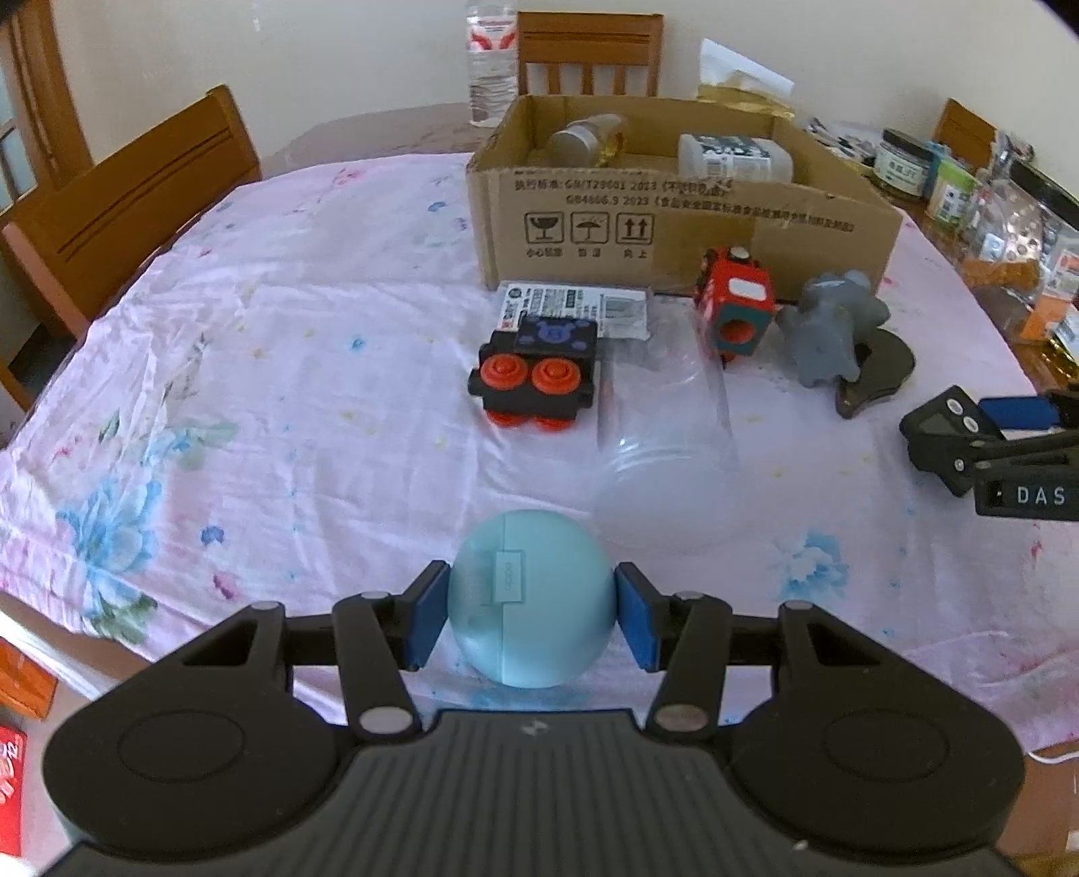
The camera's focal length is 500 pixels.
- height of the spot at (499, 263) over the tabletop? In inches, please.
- approximately 0.8 inches
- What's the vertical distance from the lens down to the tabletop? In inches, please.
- approximately 6.5 inches
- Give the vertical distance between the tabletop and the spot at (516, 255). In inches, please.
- approximately 1.0 inches
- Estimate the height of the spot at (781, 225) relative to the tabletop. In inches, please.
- approximately 2.2 inches
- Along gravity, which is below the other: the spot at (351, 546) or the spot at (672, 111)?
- the spot at (351, 546)
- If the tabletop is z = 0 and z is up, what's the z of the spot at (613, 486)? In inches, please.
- approximately 1.4 inches
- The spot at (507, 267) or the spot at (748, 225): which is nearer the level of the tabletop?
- the spot at (507, 267)
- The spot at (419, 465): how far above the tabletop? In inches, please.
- approximately 0.0 inches
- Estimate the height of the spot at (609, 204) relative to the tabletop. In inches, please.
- approximately 2.3 inches
